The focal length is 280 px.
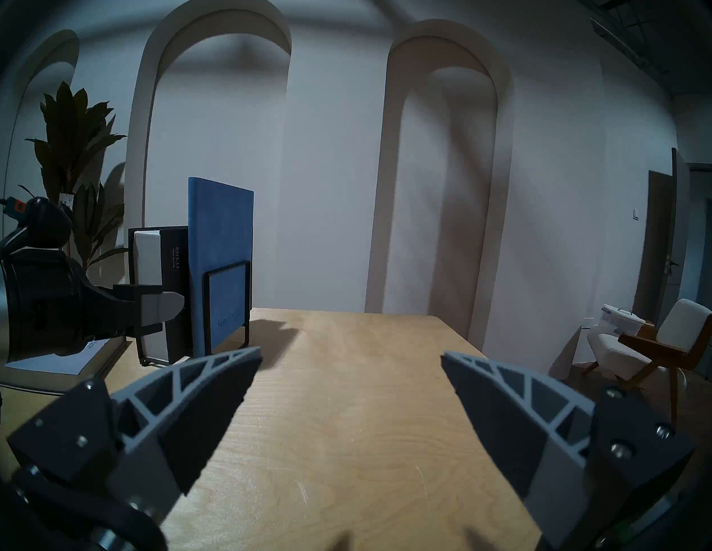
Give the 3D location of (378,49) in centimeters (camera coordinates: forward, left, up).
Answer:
(128.7, -12.0, 117.4)

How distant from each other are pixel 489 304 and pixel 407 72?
148.4 cm

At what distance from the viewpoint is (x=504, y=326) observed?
65.71 inches

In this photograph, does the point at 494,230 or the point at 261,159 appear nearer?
the point at 261,159

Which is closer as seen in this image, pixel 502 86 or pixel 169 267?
pixel 169 267

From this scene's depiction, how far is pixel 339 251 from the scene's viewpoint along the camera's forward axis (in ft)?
4.740

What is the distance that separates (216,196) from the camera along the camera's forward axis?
309 millimetres

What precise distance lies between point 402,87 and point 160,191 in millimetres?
1521

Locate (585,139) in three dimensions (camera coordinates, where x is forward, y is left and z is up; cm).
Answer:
(156.2, -153.7, 91.2)

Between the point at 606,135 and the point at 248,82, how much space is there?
7.852ft

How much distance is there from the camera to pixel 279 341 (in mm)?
470

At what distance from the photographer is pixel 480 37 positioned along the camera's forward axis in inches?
53.70

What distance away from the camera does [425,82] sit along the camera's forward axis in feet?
5.039

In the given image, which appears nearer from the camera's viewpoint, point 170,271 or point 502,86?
point 170,271

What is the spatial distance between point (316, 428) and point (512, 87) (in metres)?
1.993

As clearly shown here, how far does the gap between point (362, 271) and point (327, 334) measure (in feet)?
3.204

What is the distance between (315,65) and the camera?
1259 mm

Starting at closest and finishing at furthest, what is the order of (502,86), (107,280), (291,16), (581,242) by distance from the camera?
(291,16)
(107,280)
(502,86)
(581,242)

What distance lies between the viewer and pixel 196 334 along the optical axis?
0.309 m

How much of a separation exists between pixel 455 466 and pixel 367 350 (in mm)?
247

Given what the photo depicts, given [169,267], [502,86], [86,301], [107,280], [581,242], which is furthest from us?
[581,242]

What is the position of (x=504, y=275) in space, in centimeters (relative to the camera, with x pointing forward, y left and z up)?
(161.0, -89.6, -0.1)

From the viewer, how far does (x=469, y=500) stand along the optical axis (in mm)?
198
